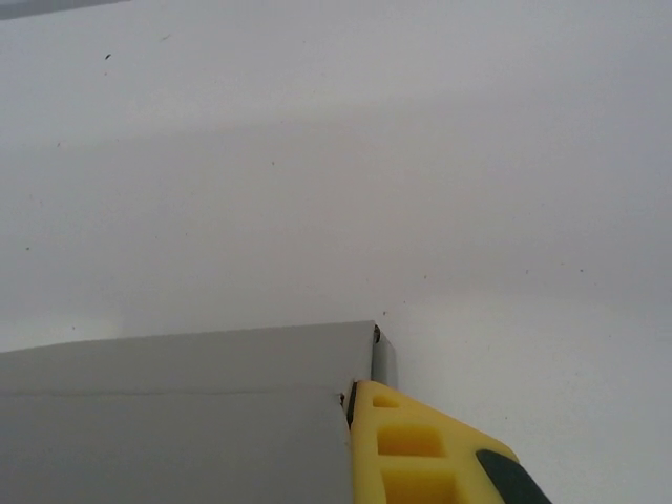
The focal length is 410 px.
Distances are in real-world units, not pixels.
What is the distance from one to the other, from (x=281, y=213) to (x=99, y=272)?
11.4 cm

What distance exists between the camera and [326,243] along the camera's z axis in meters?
0.221

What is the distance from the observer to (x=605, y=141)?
211mm

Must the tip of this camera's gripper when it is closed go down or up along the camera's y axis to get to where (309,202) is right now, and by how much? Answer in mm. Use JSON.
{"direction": "up", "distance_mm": 63}

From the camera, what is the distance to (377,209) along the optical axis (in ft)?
0.728

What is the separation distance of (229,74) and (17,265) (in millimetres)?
178

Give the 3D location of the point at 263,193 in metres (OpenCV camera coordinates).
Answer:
(-0.043, -0.033, 0.237)

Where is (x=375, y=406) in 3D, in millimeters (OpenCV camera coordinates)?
(7, 31, 81)

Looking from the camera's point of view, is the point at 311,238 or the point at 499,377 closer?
the point at 499,377

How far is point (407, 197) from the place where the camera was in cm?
22.1

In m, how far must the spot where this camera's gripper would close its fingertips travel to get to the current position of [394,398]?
0.015

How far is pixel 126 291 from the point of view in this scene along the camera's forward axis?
9.17 inches

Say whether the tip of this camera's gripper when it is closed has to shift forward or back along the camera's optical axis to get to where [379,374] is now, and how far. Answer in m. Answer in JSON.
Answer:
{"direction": "forward", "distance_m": 0.102}

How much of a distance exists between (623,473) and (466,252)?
0.369 ft

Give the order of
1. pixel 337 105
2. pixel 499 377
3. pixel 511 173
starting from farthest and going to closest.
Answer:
1. pixel 337 105
2. pixel 511 173
3. pixel 499 377

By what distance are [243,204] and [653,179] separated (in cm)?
21.4

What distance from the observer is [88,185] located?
10.22 inches

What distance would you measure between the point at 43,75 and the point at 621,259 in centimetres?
37.9

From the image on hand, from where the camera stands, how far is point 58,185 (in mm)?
263

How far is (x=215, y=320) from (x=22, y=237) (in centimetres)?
14.6

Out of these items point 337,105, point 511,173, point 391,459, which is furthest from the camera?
point 337,105

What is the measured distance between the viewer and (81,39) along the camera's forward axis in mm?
294

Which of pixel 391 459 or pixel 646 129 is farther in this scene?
pixel 646 129

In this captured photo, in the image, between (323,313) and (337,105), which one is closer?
(323,313)

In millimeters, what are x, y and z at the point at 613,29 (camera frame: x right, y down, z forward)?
(154, -124, 227)

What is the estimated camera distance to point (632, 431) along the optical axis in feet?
0.564

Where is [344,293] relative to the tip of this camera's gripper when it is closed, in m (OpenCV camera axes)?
(0.002, -0.014, 0.117)
